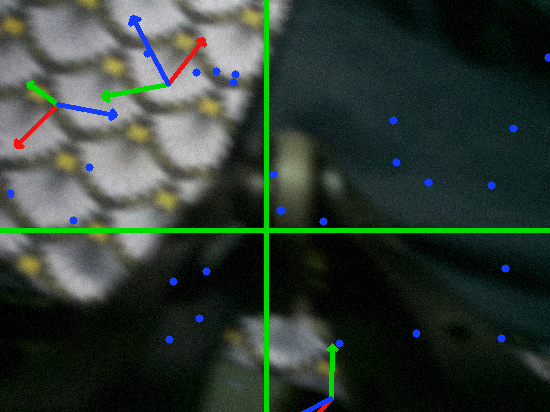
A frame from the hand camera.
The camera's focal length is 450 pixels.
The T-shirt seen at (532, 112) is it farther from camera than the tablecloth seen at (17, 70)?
yes
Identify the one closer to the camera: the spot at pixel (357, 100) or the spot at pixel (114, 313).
the spot at pixel (114, 313)
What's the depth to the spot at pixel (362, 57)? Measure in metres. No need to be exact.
0.18 m
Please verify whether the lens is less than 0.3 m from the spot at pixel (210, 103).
yes
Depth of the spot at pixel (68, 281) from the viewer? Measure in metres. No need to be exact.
0.16 m
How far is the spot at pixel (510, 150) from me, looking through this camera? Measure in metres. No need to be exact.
0.19 m
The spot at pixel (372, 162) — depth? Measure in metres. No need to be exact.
0.18 m
